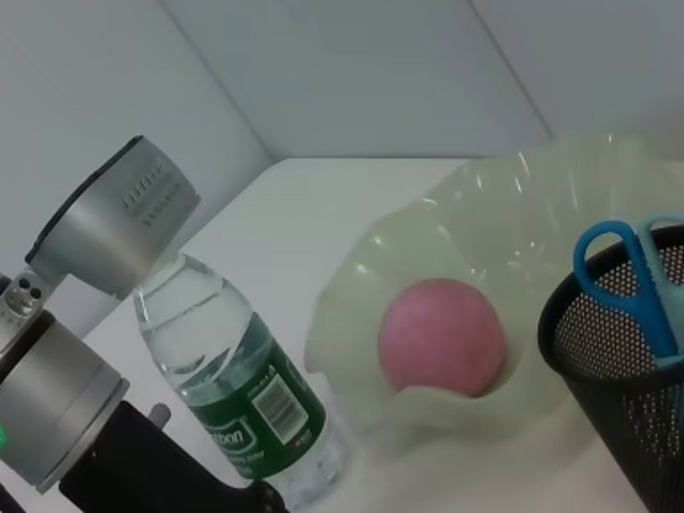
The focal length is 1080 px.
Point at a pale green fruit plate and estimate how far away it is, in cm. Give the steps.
Pixel: (408, 241)
Edge pixels: (376, 435), (594, 134)
Span in pixels = √((594 − 376)² + (435 − 134)²) = 372 px
Physical span ≈ 21.0 cm
Distance = focal length × physical span / span in pixels = 1080 × 21.0 / 372 = 61.0 cm
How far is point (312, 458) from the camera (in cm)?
57.0
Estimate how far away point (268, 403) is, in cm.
55.9
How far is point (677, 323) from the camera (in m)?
0.402
